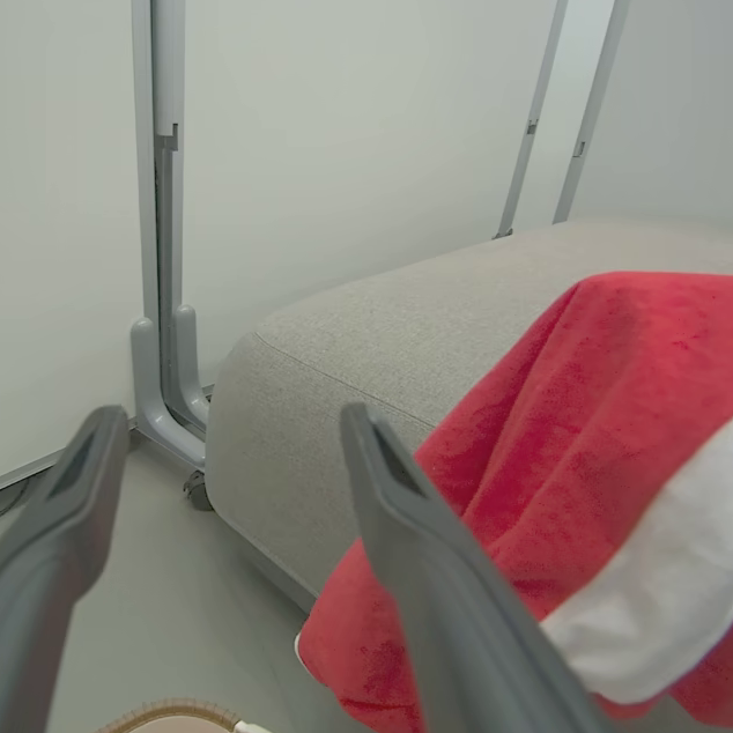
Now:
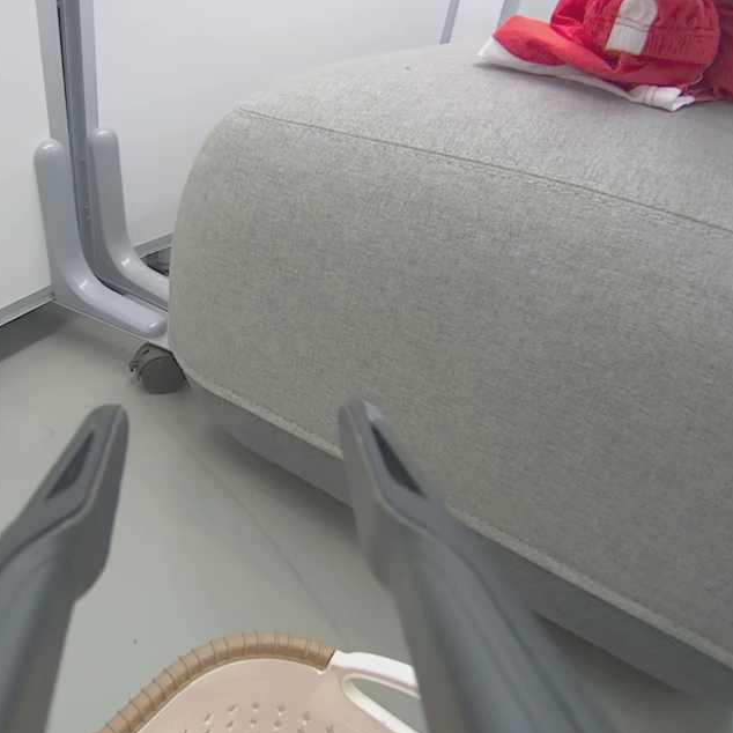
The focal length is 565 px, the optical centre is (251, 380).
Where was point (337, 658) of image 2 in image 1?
[239, 725]
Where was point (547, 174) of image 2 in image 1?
[419, 416]
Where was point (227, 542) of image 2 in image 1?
[228, 640]
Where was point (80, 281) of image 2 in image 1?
[156, 416]
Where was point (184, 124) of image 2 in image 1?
[252, 297]
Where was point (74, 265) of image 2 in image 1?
[153, 404]
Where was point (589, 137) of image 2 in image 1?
[455, 391]
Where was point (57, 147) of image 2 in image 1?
[148, 322]
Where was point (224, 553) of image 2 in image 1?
[224, 648]
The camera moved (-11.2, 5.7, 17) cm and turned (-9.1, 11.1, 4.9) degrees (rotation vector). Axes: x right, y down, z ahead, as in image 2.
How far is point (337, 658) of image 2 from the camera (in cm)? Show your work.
In image 1: (239, 725)
Lens distortion: small
Corrected for the turn = (239, 725) rotated by (9.1, -11.1, -4.9) degrees = (157, 621)
Shift in x = 157 − 337 = -180 px
Pixels from centre = 157 − 251 = -94 px
Depth = (focal length × move right − pixels from centre × move ahead) ÷ shift = (565 × (-11.2) − (-94) × 17) ÷ (-180) = (-6328 − (-1598)) ÷ (-180) = -4730 ÷ (-180) = 26.3 cm
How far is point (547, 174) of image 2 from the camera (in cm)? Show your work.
In image 1: (419, 416)
Lens distortion: small
Corrected for the turn = (419, 416) rotated by (9.1, -11.1, -4.9) degrees = (304, 317)
Shift in x = 304 − 547 = -243 px
Pixels from centre = 304 − 251 = 53 px
Depth = (focal length × move right − pixels from centre × move ahead) ÷ shift = (565 × (-11.2) − 53 × 17) ÷ (-243) = (-6328 − 901) ÷ (-243) = -7229 ÷ (-243) = 29.7 cm
